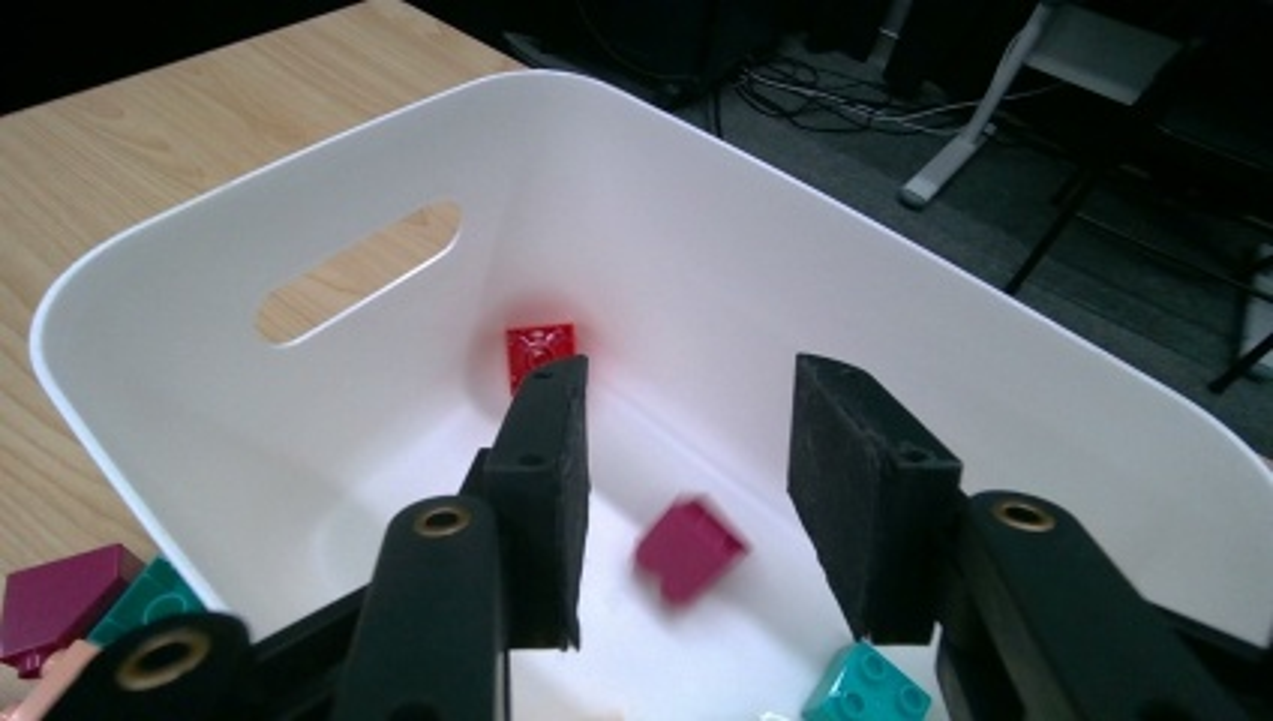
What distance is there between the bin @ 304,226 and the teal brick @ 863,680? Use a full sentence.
distance from the bin to the teal brick @ 863,680 is roughly 24.0 centimeters
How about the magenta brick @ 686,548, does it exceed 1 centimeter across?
Yes.
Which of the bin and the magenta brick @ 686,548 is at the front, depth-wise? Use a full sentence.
Of the bin and the magenta brick @ 686,548, nearest the camera position is the bin.
